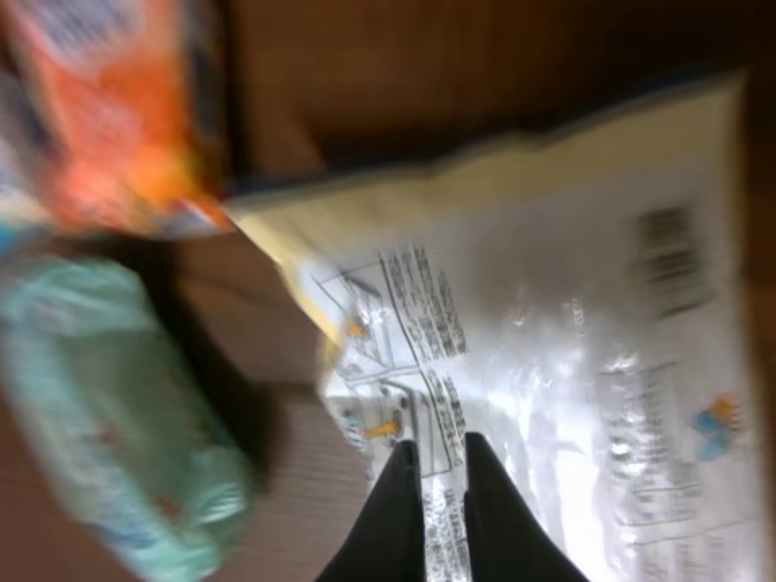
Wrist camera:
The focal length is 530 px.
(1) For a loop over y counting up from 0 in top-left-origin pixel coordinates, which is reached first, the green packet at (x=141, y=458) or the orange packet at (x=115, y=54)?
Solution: The orange packet
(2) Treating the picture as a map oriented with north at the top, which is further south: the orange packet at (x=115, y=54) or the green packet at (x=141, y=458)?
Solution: The green packet
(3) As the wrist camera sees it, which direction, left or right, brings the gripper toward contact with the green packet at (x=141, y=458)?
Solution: Left
